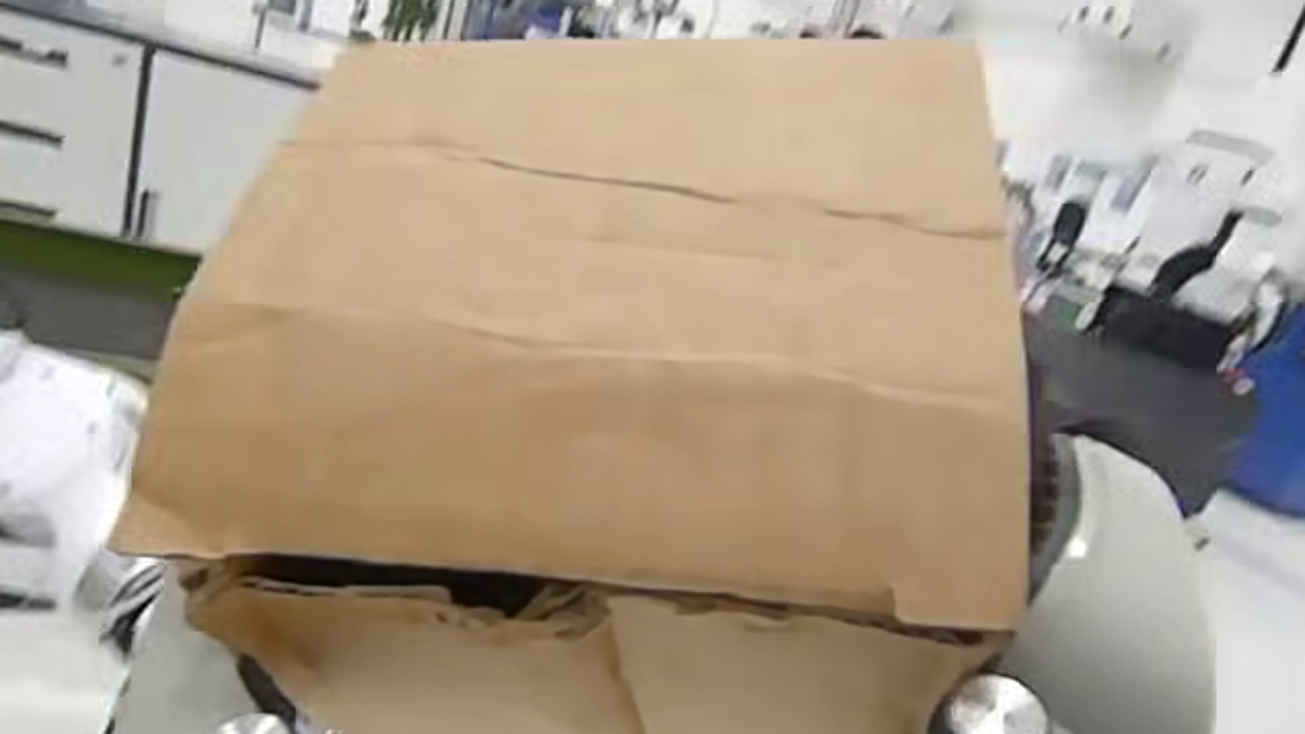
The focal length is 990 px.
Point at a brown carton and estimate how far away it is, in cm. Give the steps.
Pixel: (631, 354)
Edge pixels: (147, 431), (1024, 451)
Span in pixels = √((1024 − 147)² + (451 − 431)²) = 877 px
Actual span ≈ 7.5 cm
Distance = focal length × actual span / span in pixels = 990 × 7.5 / 877 = 8.5 cm
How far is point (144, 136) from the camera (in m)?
1.567
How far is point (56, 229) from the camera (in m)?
0.916
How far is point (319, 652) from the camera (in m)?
0.095
